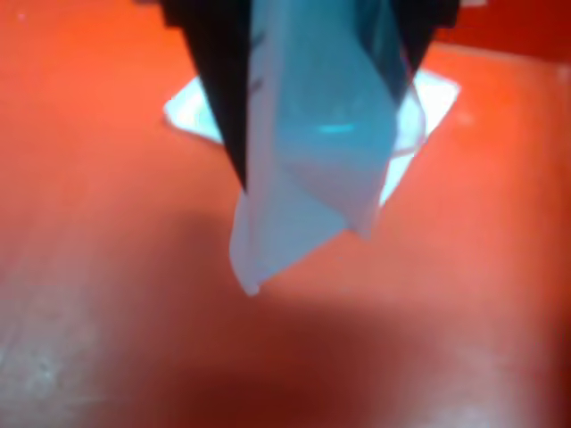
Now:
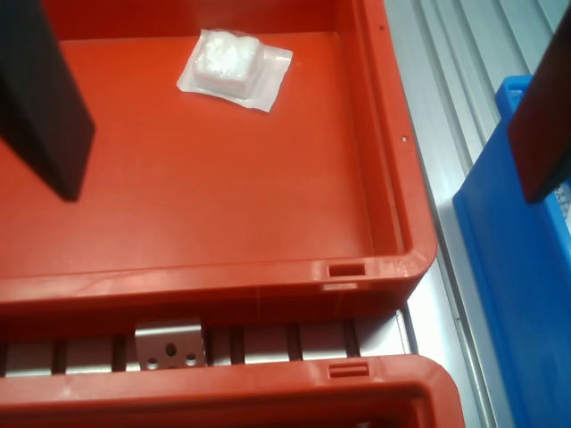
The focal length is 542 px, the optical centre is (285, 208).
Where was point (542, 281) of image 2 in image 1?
out of view
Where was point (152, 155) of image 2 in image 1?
[38, 270]
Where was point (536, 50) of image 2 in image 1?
out of view
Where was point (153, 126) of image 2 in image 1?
[75, 191]
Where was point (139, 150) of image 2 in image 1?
[15, 247]
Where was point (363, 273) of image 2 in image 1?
out of view
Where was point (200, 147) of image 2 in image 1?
[166, 276]
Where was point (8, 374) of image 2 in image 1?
out of view
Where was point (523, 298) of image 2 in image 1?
out of view
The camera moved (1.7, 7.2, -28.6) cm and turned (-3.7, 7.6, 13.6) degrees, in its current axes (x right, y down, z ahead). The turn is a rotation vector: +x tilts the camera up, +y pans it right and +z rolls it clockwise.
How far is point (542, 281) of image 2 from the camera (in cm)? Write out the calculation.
In image 1: out of view, so can't triangulate
Depth ≈ 31.3 cm
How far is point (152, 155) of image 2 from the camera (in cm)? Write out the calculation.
In image 1: (38, 270)
Lens distortion: small
Corrected for the turn = (38, 270) rotated by (3.7, -7.6, -13.6) degrees = (-32, 307)
Shift in x = -32 − 152 = -184 px
Pixels from centre = -32 − 285 = -317 px
Depth = (focal length × move right − pixels from centre × move ahead) ÷ shift = (542 × 1.7 − (-317) × (-28.6)) ÷ (-184) = (921.4 − 9066.2) ÷ (-184) = -8144.8 ÷ (-184) = 44.3 cm
